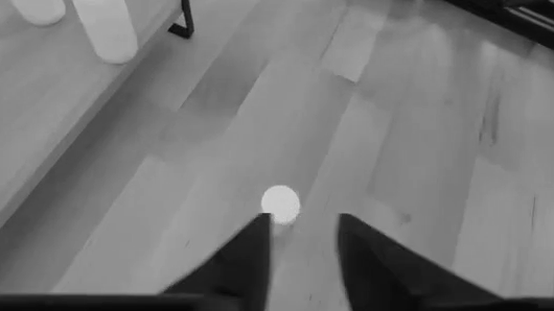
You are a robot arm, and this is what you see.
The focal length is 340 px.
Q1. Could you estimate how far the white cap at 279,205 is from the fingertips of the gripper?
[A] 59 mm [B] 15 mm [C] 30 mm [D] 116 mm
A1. [D] 116 mm

